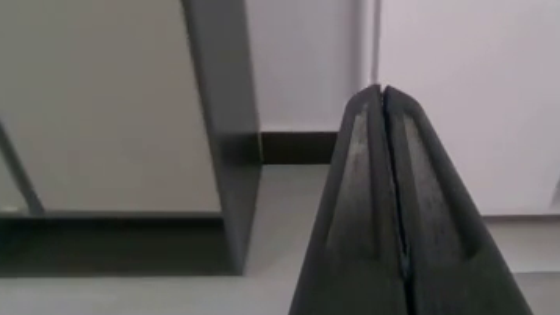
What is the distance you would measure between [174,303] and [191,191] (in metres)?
0.19

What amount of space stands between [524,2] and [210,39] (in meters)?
0.32

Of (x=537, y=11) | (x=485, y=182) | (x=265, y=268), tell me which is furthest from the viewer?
(x=265, y=268)

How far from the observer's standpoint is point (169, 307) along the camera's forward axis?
74.9cm

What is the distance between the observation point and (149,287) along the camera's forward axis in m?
0.78

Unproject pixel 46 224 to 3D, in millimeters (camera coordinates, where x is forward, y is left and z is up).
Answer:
(840, 357, -101)

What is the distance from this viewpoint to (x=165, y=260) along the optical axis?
2.557ft

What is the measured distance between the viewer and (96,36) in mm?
522

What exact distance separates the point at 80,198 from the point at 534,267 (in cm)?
63.4

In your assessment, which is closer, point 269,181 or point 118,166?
point 118,166

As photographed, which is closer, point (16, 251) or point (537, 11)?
point (537, 11)

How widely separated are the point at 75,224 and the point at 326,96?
1.438ft

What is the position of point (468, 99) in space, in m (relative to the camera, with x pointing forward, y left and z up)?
(0.537, -0.204, 0.063)

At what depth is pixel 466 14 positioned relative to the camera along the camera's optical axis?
473 millimetres

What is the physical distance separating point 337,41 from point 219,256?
0.37m

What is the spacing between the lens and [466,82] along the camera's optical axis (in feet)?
1.71

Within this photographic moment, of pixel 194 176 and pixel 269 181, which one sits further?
pixel 269 181

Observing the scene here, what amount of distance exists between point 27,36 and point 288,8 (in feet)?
1.19

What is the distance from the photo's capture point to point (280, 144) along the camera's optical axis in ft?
3.05

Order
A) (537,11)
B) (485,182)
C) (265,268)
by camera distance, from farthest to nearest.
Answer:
(265,268) > (485,182) > (537,11)

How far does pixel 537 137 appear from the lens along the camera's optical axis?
561 mm

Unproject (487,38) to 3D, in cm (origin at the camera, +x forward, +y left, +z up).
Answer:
(48.7, -20.6, 11.9)

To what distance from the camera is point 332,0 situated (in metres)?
0.74
